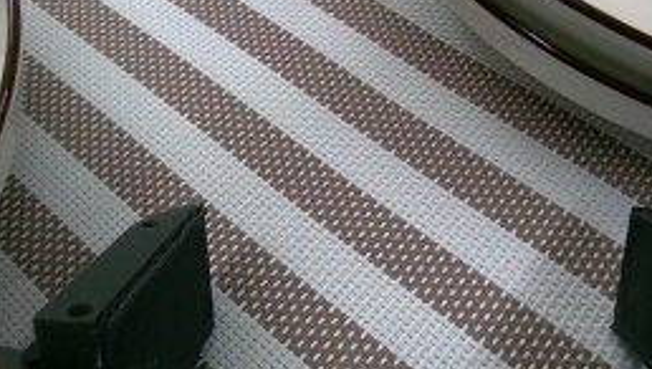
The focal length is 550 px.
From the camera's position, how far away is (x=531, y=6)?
0.088 meters

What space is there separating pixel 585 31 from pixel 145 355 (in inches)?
3.08

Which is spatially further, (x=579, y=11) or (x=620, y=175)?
(x=620, y=175)

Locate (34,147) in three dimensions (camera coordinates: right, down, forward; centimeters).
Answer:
(-6.3, -0.8, 12.4)

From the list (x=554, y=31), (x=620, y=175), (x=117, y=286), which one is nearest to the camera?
(x=117, y=286)

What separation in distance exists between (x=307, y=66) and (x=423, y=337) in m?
0.069

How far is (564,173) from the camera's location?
113 millimetres

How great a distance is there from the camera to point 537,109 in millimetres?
122

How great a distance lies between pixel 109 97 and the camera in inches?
5.14

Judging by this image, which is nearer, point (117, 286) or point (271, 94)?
point (117, 286)

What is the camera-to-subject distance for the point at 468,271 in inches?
4.05

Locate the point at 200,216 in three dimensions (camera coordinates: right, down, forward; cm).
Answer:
(-2.0, 0.5, 8.9)

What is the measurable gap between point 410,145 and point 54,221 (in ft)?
0.246

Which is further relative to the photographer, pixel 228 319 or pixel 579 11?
pixel 228 319

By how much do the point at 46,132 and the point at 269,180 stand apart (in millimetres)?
52

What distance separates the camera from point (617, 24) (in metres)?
0.078

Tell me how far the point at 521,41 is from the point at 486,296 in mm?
46

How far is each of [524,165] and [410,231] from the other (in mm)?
29

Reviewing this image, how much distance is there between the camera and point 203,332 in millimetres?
94

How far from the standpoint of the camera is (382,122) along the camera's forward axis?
12.2 centimetres

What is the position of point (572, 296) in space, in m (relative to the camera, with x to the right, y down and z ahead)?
(0.046, 0.021, 0.099)

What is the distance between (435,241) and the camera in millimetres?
106

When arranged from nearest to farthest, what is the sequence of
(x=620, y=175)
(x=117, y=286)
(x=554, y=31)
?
(x=117, y=286), (x=554, y=31), (x=620, y=175)
